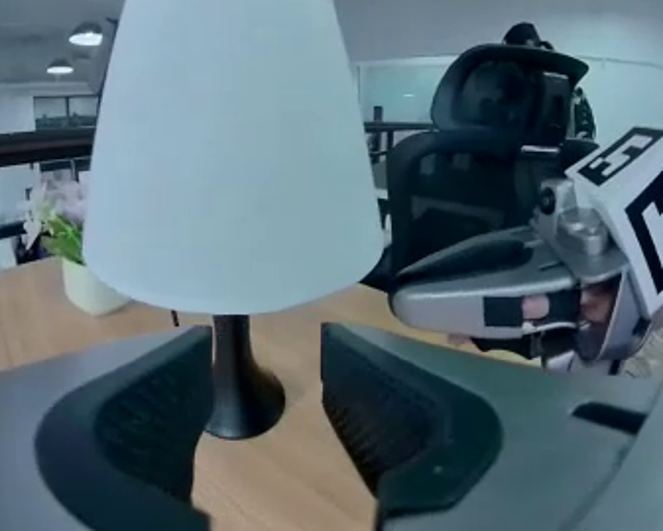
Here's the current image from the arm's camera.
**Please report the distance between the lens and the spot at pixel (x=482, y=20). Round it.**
392 cm

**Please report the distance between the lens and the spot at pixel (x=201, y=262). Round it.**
12 cm

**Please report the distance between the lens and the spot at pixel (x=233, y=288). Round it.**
13 cm

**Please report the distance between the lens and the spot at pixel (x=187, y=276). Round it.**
12 cm

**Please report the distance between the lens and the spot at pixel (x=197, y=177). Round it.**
11 cm

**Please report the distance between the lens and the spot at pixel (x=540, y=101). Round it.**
47 cm

